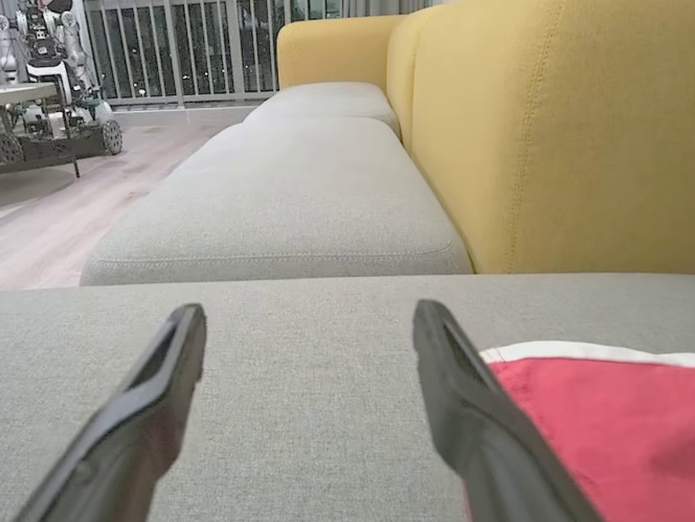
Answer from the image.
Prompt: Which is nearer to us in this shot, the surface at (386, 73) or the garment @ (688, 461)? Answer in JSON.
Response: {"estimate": "garment @ (688, 461)"}

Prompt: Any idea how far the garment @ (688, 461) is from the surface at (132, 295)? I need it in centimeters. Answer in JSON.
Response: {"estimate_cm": 46.0}

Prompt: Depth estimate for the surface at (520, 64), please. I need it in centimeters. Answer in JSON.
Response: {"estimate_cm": 62.6}

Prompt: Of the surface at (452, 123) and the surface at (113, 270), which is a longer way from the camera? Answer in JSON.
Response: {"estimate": "surface at (452, 123)"}

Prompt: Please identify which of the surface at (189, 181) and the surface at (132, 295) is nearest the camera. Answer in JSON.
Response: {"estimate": "surface at (132, 295)"}

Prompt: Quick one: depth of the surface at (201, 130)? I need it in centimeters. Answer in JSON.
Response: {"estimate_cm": 380.2}

